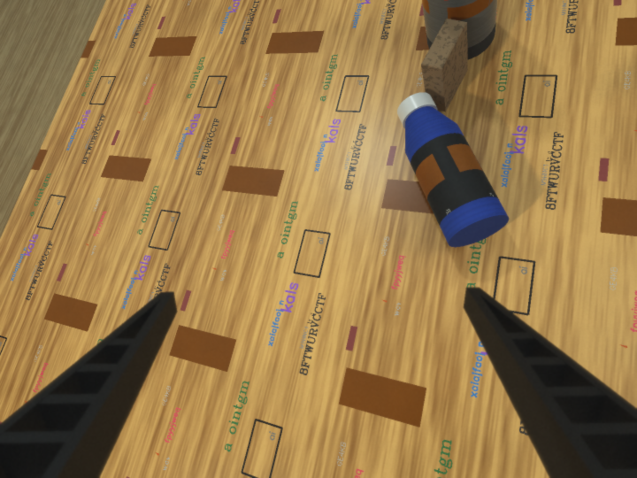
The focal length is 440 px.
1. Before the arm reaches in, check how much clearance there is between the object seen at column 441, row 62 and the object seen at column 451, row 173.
0.4cm
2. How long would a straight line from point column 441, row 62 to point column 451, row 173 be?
8.8cm
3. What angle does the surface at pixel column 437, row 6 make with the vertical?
0 degrees
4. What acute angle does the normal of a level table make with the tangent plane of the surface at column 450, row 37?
89 degrees
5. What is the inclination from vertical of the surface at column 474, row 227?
0 degrees
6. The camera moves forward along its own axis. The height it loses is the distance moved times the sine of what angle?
64 degrees
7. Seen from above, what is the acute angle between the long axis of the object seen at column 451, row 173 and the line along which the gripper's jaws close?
73 degrees
